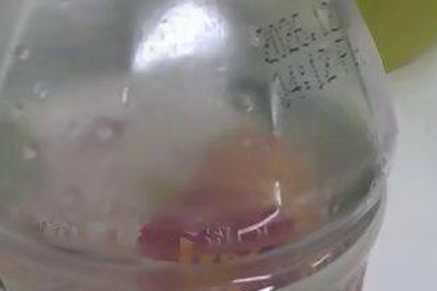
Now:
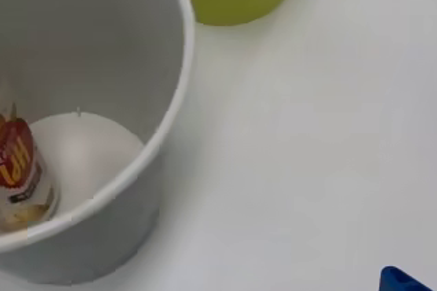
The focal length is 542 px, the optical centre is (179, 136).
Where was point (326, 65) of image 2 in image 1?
out of view
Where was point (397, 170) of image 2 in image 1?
out of view
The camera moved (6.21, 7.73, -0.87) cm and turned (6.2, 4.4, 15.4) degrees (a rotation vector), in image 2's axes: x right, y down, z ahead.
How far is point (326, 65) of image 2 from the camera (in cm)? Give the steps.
Same point in image 1: out of view, so can't triangulate
Depth by eye ≈ 50.8 cm
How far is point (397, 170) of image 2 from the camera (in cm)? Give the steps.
Same point in image 1: out of view, so can't triangulate
Depth by eye ≈ 46.1 cm
